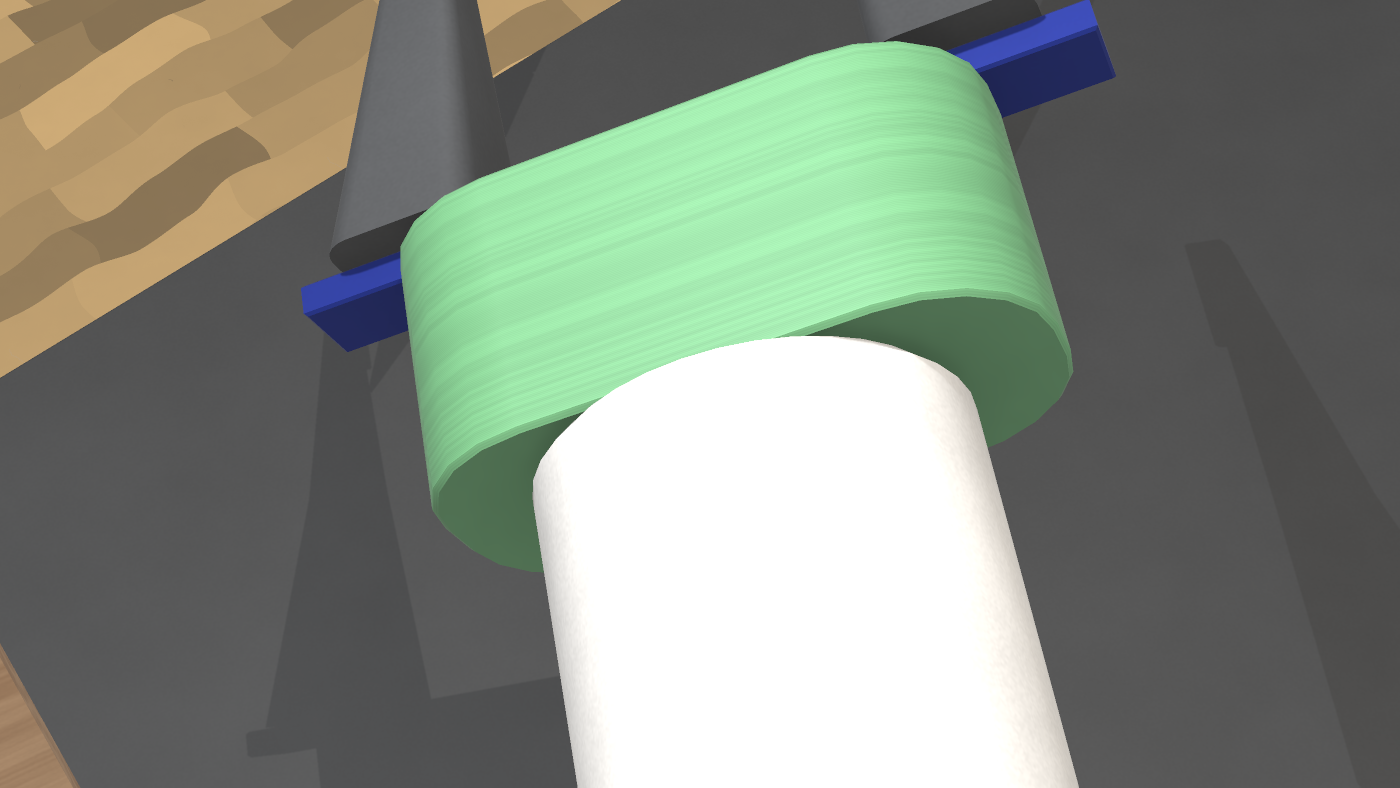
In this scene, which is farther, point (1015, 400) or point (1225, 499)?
point (1225, 499)

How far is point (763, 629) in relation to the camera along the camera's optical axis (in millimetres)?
293

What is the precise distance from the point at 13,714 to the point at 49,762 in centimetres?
2.2

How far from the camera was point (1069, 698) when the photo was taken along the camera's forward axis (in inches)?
21.76

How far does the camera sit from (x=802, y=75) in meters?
0.336

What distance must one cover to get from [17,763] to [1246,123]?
0.386 meters

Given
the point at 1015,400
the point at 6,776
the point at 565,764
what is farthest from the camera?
the point at 565,764

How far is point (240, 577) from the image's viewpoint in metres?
0.579

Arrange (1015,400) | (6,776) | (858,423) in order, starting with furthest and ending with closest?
(6,776) → (1015,400) → (858,423)

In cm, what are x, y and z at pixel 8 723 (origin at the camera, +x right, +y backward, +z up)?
(-13.3, -44.2, -6.3)

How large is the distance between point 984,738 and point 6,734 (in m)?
0.230

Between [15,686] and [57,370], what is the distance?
19.8 cm

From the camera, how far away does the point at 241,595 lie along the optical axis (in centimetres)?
57.6

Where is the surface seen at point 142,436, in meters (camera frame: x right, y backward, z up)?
(-0.147, -0.605, -0.011)

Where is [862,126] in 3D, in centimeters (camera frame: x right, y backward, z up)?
(2.3, -32.9, 3.8)

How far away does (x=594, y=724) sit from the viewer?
0.306 metres

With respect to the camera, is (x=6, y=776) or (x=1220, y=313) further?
(x=1220, y=313)

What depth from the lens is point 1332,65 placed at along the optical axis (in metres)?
0.670

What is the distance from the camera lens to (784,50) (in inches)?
26.75

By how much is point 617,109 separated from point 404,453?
131 mm

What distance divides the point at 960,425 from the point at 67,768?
0.244 metres

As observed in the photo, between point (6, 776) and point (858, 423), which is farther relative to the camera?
point (6, 776)

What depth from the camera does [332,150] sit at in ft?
5.699
